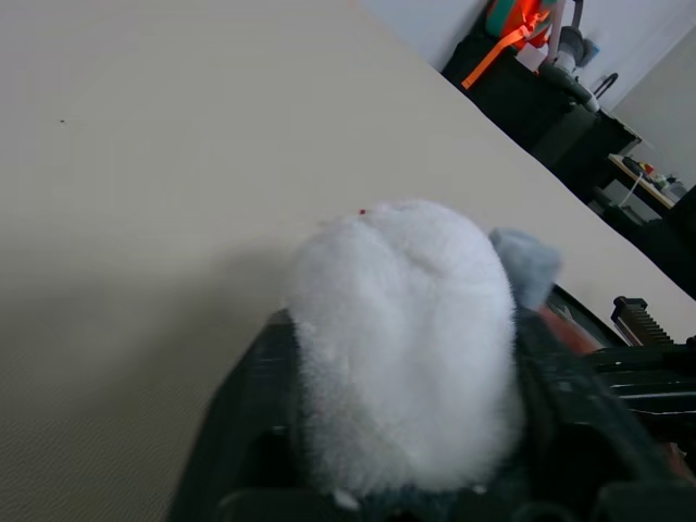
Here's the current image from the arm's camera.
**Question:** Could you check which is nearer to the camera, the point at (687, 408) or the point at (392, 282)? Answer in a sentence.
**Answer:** Of the point at (687, 408) and the point at (392, 282), the one in front from the camera's view is the point at (392, 282).

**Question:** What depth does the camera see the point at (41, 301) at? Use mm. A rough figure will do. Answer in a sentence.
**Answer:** Measured from the camera, the point at (41, 301) is 108 millimetres away.

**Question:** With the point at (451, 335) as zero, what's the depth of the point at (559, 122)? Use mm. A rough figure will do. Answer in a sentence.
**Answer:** The front-to-back separation from the point at (451, 335) back to the point at (559, 122) is 920 millimetres.

